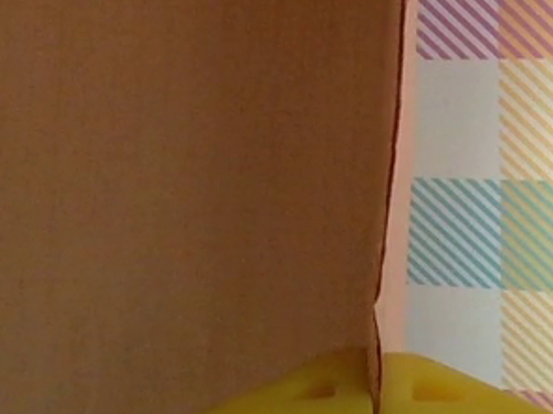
[request] Check which of pixel (432, 371) and pixel (447, 88) is farther from the camera. Tell me briefly.
[reply] Pixel (447, 88) is more distant.
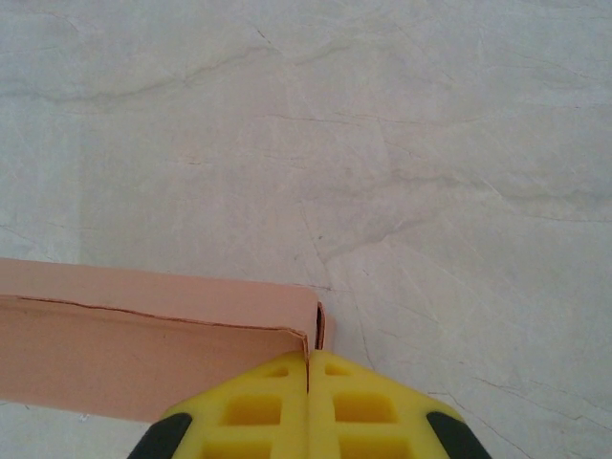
[request] Check which of pixel (74, 174) and pixel (55, 432) is farther from the camera. Tell me briefly.
[reply] Pixel (74, 174) is more distant.
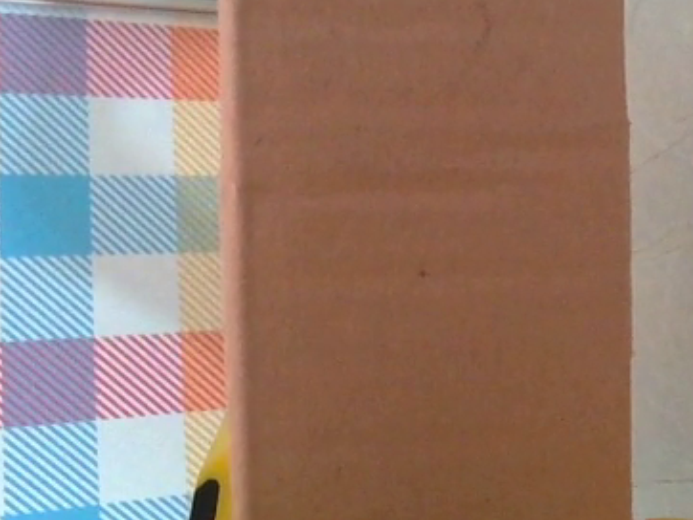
[request] Check which of pixel (458, 287) and pixel (50, 417) is farther from the camera. Tell me briefly.
[reply] Pixel (50, 417) is more distant.
